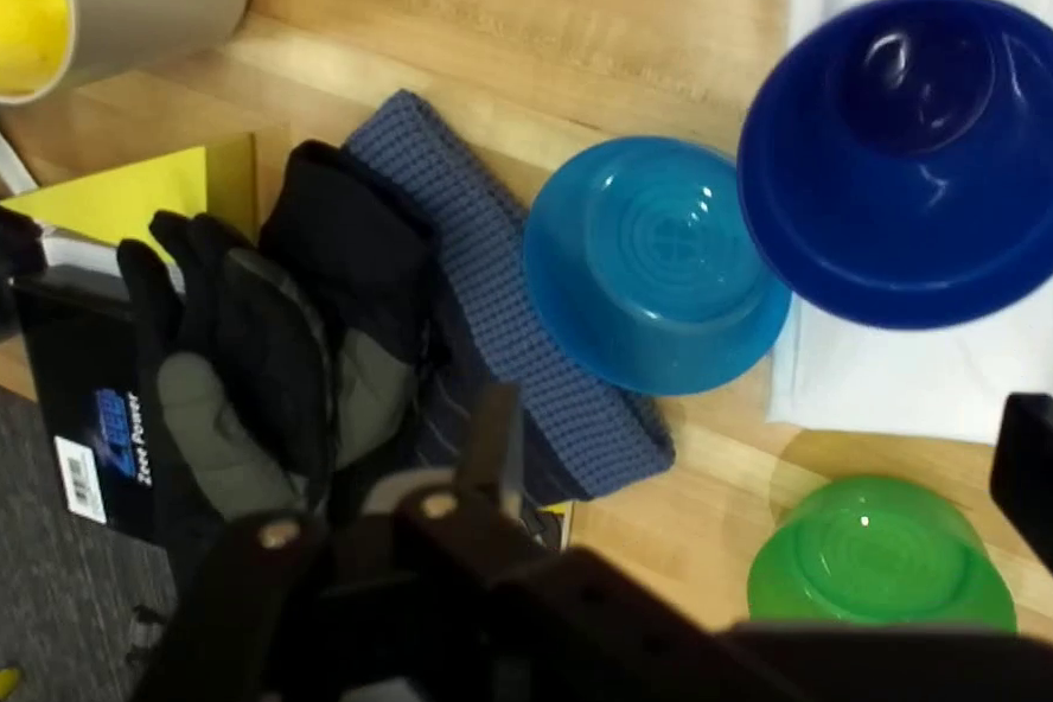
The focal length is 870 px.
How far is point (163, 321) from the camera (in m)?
0.429
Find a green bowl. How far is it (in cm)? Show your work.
Pixel: (869, 561)
Edges: (765, 545), (986, 555)
Size in pixels = sqrt((986 - 765)^2 + (555 - 545)^2) = 221 px
Actual size ≈ 10.3 cm
Distance from the camera = focal length * actual size / size in pixels = 870 * 10.3 / 221 = 40.5 cm
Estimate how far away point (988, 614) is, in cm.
41.1
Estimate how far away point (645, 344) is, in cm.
41.7
